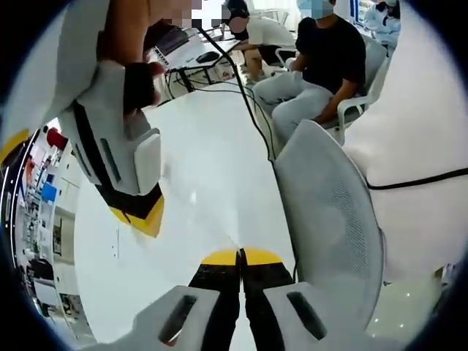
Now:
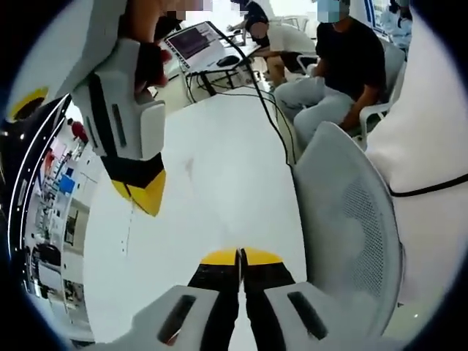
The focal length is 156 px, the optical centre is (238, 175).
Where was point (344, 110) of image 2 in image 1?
[322, 103]
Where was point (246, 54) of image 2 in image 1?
[226, 50]
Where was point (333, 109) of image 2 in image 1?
[311, 102]
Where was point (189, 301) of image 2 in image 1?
on the gripper
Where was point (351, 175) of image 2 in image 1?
[331, 170]
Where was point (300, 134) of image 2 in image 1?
[278, 126]
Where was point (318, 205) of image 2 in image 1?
[301, 198]
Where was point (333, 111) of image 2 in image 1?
[311, 104]
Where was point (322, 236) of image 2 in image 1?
[306, 225]
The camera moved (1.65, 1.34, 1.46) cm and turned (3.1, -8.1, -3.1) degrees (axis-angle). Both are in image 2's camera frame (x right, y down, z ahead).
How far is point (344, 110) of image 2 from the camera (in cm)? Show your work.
In image 1: (322, 103)
Lens distortion: too large to triangulate
Depth by eye ≈ 59.6 cm
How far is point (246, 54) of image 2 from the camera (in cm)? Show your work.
In image 1: (226, 50)
Lens distortion: too large to triangulate
Depth by eye ≈ 55.9 cm
